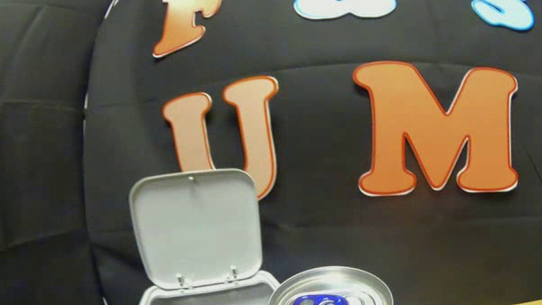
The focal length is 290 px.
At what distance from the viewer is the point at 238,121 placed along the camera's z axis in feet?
2.26

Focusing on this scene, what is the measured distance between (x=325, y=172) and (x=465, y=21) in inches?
22.00

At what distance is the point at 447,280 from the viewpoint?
1.767 feet

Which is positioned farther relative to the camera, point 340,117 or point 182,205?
point 340,117

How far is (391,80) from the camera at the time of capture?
566 millimetres

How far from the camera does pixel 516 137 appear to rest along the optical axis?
48.9 centimetres

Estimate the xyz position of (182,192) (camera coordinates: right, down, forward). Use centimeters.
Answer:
(-14.3, 6.7, 44.7)

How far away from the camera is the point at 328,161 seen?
61.0 centimetres

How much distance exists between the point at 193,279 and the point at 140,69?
70.5cm

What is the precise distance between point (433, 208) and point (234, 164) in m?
0.48

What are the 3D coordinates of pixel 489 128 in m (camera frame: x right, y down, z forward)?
(0.469, -0.089, 0.509)

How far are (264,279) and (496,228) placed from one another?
550 millimetres

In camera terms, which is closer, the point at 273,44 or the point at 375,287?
the point at 375,287

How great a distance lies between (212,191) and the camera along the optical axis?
459mm

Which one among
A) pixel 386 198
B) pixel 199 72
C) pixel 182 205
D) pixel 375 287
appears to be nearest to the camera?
pixel 375 287

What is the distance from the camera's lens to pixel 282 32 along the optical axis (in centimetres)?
66.3

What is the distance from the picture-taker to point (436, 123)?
54.0cm

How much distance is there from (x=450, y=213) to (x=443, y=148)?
170mm

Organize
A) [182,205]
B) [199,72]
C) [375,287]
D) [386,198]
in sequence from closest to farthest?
[375,287] < [182,205] < [386,198] < [199,72]

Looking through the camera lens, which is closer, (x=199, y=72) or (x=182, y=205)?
(x=182, y=205)

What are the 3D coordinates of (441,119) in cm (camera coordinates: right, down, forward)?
(35.1, -9.6, 53.7)

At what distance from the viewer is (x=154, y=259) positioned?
43.0 cm

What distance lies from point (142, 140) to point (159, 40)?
13.97 inches
